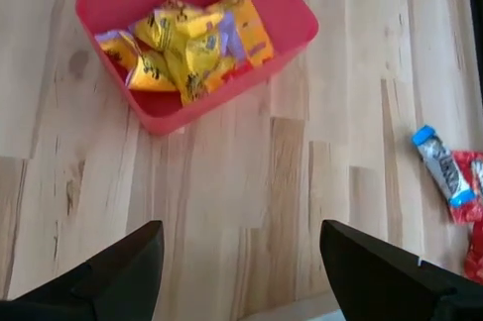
Q1. Is the claw currently positioned left of the red bin at pixel (x=105, y=15)?
A1. No.

Q2. To keep away from the yellow packet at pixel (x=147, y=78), should the gripper head left or head right?
A2. Right.

Q3. What vertical direction in the picture is the yellow packet from the red bin at pixel (x=105, y=15), up or down?
A3. Down.

